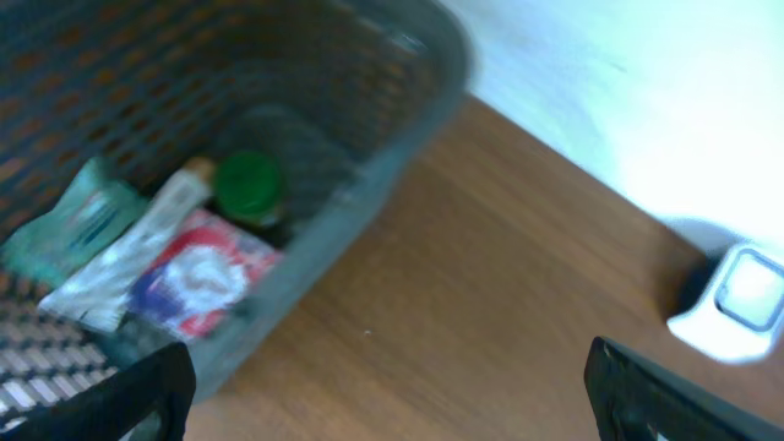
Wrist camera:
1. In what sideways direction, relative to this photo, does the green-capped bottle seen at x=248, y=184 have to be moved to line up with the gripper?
right
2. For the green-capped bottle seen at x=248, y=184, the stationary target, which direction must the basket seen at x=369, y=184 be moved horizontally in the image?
left
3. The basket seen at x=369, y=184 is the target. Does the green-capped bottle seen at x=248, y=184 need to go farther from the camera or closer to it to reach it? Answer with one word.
closer
